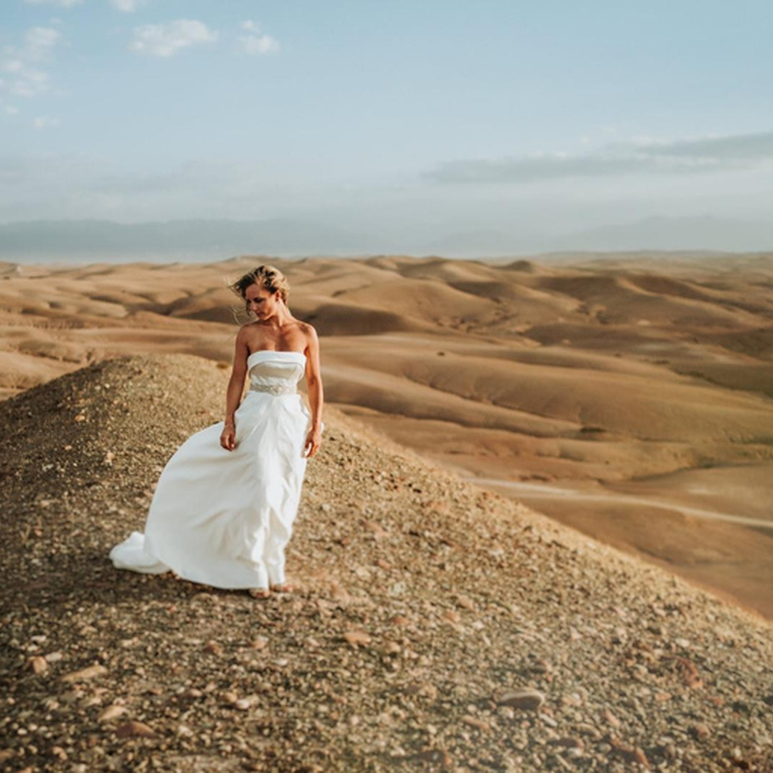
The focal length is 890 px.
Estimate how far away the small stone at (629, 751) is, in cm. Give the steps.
Edge pixels: (608, 741), (650, 762)
Actual span ≈ 26.9 cm
Span in pixels = √((650 − 608)² + (762 − 741)²) = 47 px
Depth = focal length × actual span / span in pixels = 890 × 26.9 / 47 = 509.4 cm
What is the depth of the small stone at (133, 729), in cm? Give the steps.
Edge pixels: (116, 731), (154, 731)
Actual span ≈ 19.3 cm
Span in pixels = 154 − 116 = 38 px
Depth = focal length × actual span / span in pixels = 890 × 19.3 / 38 = 452.0 cm
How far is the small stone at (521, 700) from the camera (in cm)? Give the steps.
Edge pixels: (498, 698), (545, 701)
Actual span ≈ 28.2 cm
Span in pixels = √((545 − 498)² + (701 − 698)²) = 47 px
Depth = focal length × actual span / span in pixels = 890 × 28.2 / 47 = 534.0 cm
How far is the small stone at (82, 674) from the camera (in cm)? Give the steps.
Edge pixels: (65, 682), (105, 667)
Actual span ≈ 23.7 cm
Span in pixels = √((105 − 65)² + (682 − 667)²) = 43 px
Depth = focal length × actual span / span in pixels = 890 × 23.7 / 43 = 490.5 cm
